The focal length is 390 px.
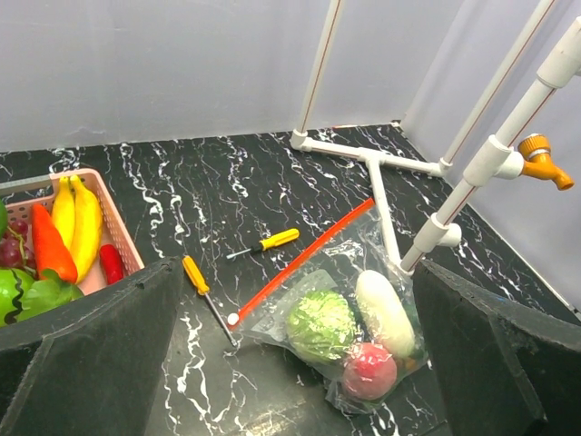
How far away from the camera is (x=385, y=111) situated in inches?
43.48

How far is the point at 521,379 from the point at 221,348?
0.524m

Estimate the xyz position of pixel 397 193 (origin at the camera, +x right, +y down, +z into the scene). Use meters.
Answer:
(0.249, -0.056, 0.908)

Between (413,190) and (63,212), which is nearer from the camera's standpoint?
(63,212)

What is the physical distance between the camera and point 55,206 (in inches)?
23.36

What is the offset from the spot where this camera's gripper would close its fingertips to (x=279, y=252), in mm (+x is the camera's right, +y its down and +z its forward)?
(-22, 42, 555)

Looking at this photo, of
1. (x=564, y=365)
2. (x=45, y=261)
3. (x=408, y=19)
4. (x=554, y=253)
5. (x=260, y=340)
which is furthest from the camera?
(x=408, y=19)

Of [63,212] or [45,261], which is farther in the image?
[63,212]

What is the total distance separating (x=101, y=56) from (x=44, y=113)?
0.483 feet

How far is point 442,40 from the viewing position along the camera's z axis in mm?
999

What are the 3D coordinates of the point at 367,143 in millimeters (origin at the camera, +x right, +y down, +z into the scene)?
(204, -198, 1035)

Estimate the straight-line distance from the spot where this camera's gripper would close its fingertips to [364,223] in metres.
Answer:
0.430

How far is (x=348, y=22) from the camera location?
2.752 feet

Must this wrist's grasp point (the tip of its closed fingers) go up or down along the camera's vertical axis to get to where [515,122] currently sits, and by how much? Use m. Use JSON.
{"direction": "up", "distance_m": 0.133}

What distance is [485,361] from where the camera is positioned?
92mm

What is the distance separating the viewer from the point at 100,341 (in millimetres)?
93

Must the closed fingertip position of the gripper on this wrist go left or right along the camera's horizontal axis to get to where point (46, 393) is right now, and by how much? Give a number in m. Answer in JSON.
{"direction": "left", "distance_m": 0.048}

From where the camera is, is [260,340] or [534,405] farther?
[260,340]

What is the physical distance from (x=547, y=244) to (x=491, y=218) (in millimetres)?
145

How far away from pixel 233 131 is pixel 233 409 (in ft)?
2.024

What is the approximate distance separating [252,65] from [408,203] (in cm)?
45.6

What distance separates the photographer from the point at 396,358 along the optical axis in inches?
20.93

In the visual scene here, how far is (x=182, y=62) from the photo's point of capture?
0.752 meters

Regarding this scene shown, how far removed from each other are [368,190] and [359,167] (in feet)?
0.263

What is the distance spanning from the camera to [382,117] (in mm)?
1121

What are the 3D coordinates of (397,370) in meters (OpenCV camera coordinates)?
(0.147, 0.209, 0.531)

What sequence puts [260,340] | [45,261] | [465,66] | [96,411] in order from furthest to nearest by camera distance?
[465,66]
[260,340]
[45,261]
[96,411]
